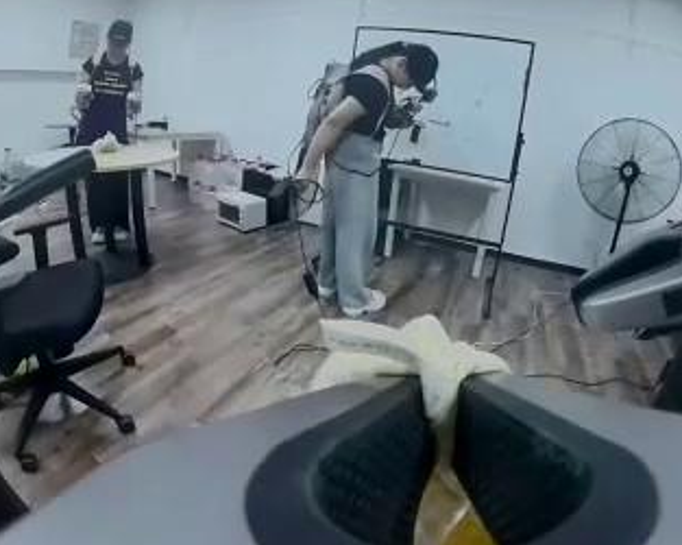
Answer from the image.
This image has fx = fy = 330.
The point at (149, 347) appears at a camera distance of 1.57 m.
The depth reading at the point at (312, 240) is 2.92 m.
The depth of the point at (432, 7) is 2.24 m.
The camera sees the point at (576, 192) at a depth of 2.22 m.
